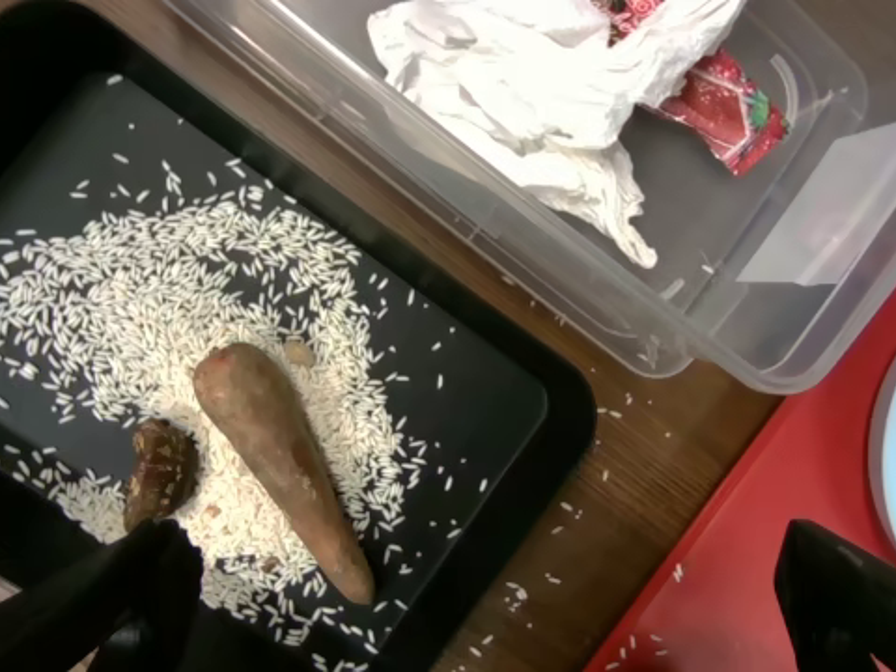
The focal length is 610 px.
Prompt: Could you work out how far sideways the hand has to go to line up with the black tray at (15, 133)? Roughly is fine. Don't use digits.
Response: one hundred ninety-three millimetres left

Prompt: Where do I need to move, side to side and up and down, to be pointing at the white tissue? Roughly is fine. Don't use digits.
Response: eight millimetres right / sixty-three millimetres up

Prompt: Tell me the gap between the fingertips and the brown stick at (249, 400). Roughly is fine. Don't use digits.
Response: one hundred sixty-four millimetres

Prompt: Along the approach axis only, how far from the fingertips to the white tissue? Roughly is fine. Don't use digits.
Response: two hundred six millimetres

